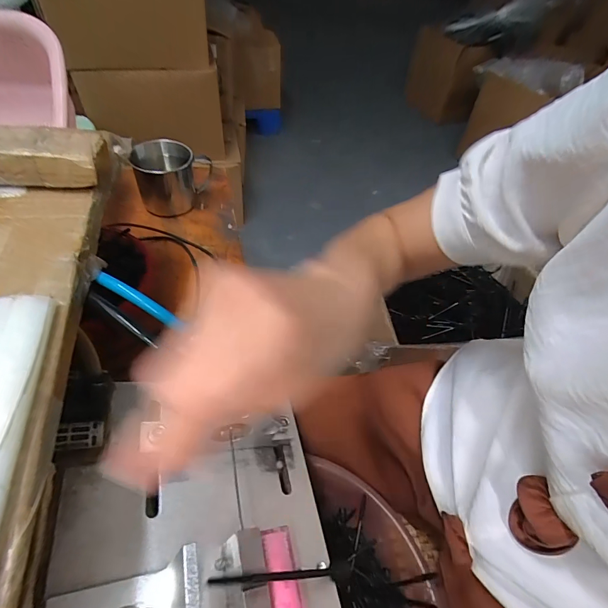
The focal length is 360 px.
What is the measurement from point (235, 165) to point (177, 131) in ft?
0.80

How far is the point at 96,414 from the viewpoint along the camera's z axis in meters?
0.23

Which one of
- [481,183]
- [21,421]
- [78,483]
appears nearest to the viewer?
[21,421]

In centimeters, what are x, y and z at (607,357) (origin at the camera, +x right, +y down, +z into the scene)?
(17.3, 3.1, 20.3)

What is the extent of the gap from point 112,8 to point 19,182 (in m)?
0.94

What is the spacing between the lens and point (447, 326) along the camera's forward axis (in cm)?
79.7

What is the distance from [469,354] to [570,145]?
0.953 ft

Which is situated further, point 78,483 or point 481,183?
point 481,183

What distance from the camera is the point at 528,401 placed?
1.102 ft

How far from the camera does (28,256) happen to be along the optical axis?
0.666 ft

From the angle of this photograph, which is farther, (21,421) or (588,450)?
(588,450)

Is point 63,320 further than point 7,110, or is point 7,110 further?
point 7,110

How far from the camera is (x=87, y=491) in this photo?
0.21 metres

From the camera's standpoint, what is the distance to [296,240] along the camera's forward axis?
1.66 meters

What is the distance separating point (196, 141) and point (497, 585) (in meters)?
1.43

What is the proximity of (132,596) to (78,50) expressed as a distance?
1.35m

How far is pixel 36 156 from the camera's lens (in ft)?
0.74

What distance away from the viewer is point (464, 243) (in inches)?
11.13

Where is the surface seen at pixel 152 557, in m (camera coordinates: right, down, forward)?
(-0.086, 0.143, 0.202)

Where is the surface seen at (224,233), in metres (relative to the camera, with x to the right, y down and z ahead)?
(-0.103, -0.092, 0.463)

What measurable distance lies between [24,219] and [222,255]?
0.22 metres

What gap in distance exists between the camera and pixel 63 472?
21.1 centimetres

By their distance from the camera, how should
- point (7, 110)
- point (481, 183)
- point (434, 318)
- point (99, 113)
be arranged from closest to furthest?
point (481, 183) < point (7, 110) < point (434, 318) < point (99, 113)
